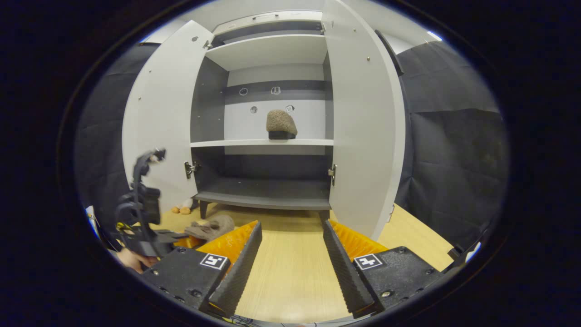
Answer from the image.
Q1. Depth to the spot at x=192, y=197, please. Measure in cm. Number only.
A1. 41.5

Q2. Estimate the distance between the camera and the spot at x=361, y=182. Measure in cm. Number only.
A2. 19.3

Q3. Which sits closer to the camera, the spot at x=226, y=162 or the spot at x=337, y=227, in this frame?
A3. spot at x=337, y=227

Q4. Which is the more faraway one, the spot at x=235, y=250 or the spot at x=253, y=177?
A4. spot at x=253, y=177

